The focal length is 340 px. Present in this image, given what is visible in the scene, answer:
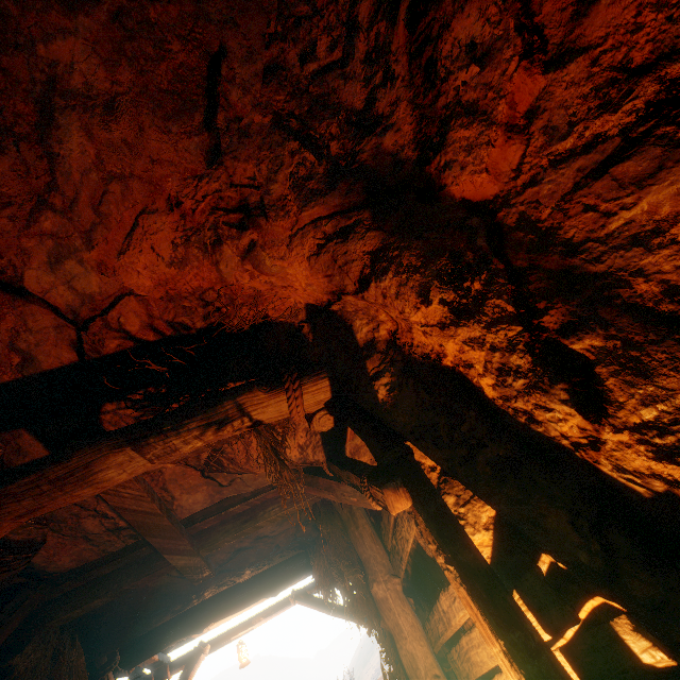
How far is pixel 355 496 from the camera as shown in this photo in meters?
4.16

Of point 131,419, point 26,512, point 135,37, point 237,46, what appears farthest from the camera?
point 131,419

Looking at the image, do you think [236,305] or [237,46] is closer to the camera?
[237,46]

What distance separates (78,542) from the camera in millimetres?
3539

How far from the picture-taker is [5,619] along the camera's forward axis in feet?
11.0

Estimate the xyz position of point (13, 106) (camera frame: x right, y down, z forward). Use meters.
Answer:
(-1.67, -1.19, 1.73)

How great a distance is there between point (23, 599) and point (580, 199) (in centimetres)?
565

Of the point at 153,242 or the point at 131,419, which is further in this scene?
the point at 131,419

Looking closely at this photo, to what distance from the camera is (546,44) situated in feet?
3.87

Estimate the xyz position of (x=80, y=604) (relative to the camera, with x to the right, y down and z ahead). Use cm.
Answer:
(-292, 297, 383)

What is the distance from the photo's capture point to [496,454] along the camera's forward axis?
1908 mm

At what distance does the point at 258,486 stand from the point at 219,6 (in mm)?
4497

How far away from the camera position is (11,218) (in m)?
1.96

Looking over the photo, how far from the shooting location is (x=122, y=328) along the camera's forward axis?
259cm

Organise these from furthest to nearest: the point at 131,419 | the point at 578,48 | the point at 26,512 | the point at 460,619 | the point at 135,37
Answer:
the point at 131,419
the point at 460,619
the point at 26,512
the point at 135,37
the point at 578,48

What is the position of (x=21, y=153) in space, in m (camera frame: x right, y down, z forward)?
(-1.71, -1.00, 1.83)

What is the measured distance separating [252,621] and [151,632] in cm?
277

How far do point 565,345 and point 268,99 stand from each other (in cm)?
212

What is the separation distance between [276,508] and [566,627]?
11.9 feet

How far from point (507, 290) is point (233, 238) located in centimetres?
168

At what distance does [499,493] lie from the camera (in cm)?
190

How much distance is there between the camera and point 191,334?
112 inches

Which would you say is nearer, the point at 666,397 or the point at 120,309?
the point at 666,397
